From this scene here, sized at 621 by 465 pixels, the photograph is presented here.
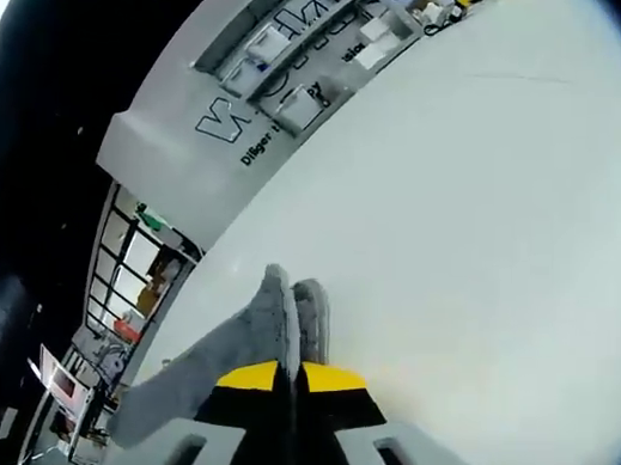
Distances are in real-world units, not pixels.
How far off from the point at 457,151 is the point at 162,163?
9.251ft

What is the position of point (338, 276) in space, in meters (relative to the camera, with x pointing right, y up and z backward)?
(0.019, -0.031, -0.172)

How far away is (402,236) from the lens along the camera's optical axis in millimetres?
145

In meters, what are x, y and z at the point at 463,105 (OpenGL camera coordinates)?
(0.137, 0.112, -0.172)

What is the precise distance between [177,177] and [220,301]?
2.49m

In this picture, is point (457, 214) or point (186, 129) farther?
point (186, 129)

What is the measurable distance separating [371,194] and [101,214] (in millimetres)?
4540

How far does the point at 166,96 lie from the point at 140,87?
1.253 ft

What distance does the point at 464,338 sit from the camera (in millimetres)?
75

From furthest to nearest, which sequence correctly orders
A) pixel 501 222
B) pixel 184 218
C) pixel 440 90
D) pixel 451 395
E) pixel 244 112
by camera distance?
pixel 184 218, pixel 244 112, pixel 440 90, pixel 501 222, pixel 451 395

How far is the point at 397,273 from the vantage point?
0.13 meters

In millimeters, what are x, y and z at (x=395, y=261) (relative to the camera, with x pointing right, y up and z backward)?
(48, -16, -137)

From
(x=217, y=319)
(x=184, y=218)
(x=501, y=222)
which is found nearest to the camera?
(x=501, y=222)

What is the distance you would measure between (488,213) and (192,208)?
2845mm

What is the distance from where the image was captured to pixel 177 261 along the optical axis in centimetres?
256.7

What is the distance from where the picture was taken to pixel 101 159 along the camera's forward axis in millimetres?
2150

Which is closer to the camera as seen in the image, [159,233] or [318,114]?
[318,114]

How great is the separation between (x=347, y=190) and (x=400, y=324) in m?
0.18

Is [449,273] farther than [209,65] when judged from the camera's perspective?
No

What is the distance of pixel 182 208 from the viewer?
2552 mm

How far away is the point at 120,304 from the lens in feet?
13.27

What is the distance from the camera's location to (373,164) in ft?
0.81

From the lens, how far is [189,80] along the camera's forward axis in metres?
1.98
